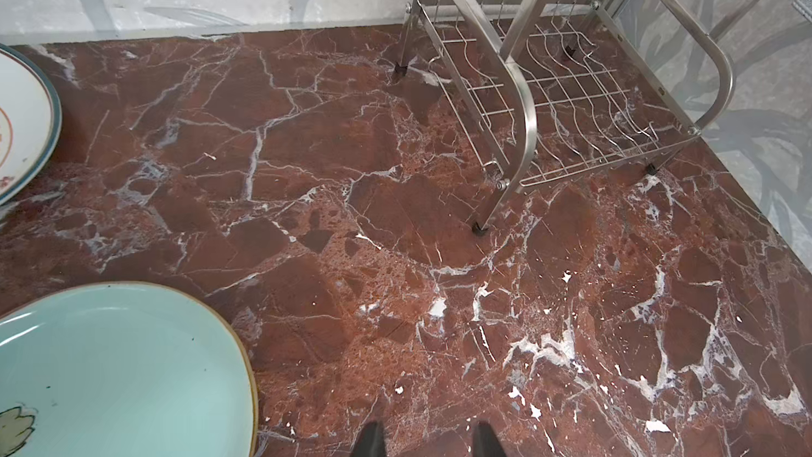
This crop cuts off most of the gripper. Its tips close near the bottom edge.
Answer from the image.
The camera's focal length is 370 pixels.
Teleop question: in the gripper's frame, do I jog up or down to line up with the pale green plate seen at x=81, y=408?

down

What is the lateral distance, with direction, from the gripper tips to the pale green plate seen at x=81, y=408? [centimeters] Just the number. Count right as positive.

-23.2

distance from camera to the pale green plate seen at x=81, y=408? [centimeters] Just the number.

24.2

